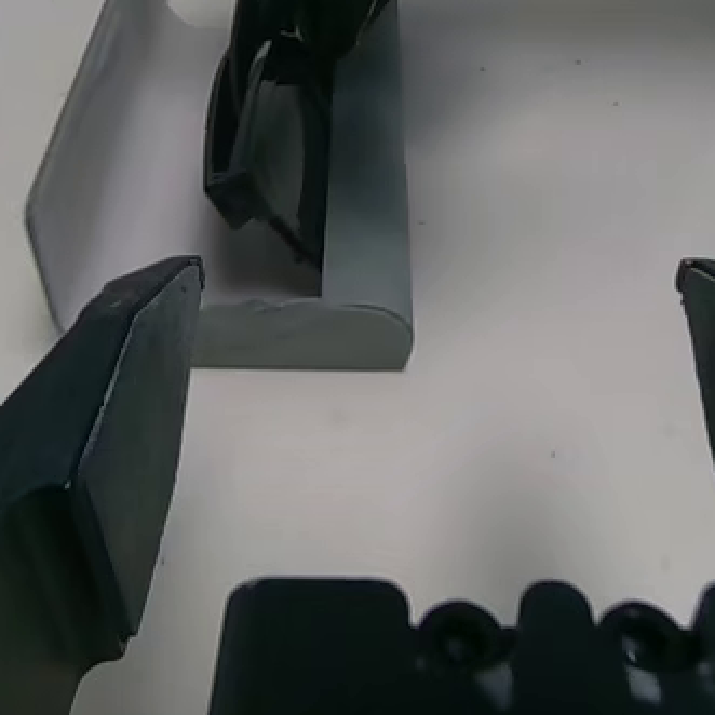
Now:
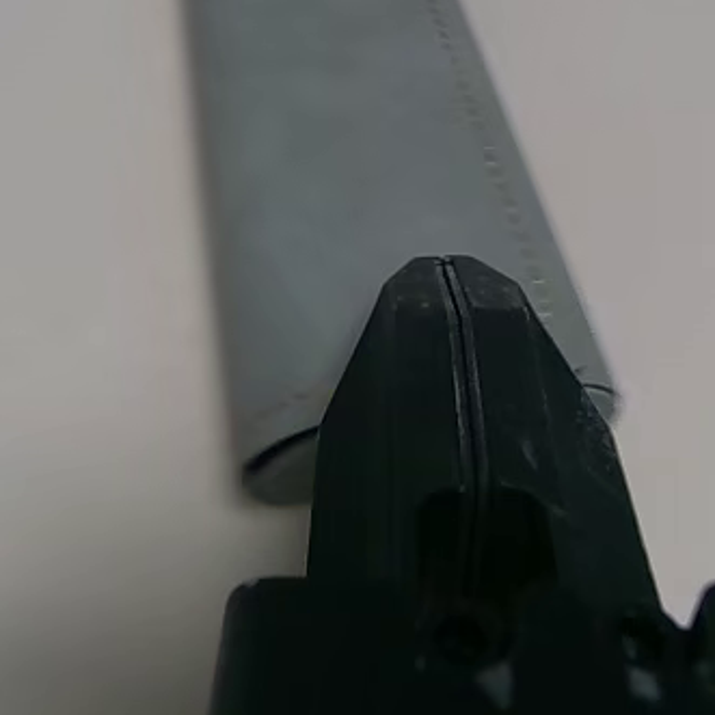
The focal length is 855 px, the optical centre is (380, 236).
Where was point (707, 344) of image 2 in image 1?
[530, 321]
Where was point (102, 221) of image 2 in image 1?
[142, 189]
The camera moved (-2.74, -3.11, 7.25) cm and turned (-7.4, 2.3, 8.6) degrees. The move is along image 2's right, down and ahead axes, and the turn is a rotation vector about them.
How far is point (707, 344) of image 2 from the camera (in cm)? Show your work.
Match in image 1: (530, 321)
Lens distortion: small
With the camera's turn undone = (530, 321) rotated by (7.4, -2.3, -8.6) degrees = (497, 190)
Shift in x = 497 - 707 = -210 px
Pixels from centre = 497 - 380 = 117 px
Depth = (focal length · move right - pixels from centre · move ahead) / shift = (855 · (-2.74) - 117 · 7.25) / (-210) = (-2342.7 - 848.25) / (-210) = -3190.95 / (-210) = 15.2 cm
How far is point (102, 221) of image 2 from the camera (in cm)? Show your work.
Match in image 1: (142, 189)
Lens distortion: small
With the camera's turn undone = (142, 189) rotated by (7.4, -2.3, -8.6) degrees = (88, 116)
Shift in y = 116 - 221 = -105 px
Pixels from centre = 116 - 236 = -120 px
Depth = (focal length · move down - pixels from centre · move ahead) / shift = (855 · (-3.11) - (-120) · 7.25) / (-105) = (-2659.05 - (-870)) / (-105) = -1789.05 / (-105) = 17.0 cm
